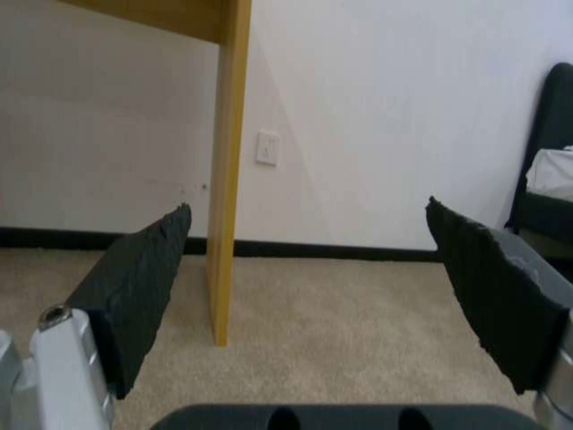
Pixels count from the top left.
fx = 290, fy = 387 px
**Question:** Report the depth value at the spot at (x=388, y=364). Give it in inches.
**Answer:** 28.6

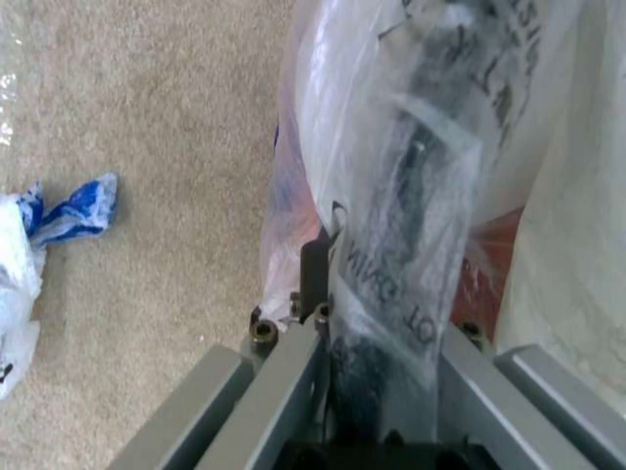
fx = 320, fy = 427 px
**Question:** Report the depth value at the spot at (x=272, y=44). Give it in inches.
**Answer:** 12.1

